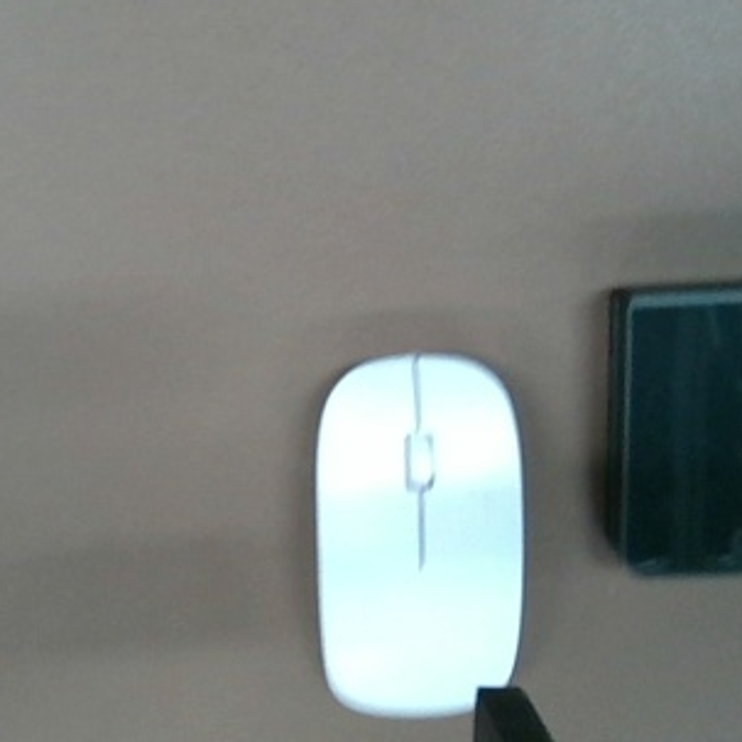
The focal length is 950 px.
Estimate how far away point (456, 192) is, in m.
0.264
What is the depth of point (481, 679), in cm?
27.2
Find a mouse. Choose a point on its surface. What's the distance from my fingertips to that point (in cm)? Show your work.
Where the fingertips would meet: at (195, 739), depth ≈ 16.4 cm
Mouse: at (419, 478), depth ≈ 25.7 cm
Ahead = object depth − fingertip depth = 25.7 − 16.4 = 9.3 cm
Right of the fingertips ≈ 5.5 cm
Down from the fingertips ≈ -3.6 cm
Straight-line distance = √(ahead² + right² + down²) = √(9.3² + 5.5² + (-3.6)²) = 11.4 cm
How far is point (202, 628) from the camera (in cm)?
30.0
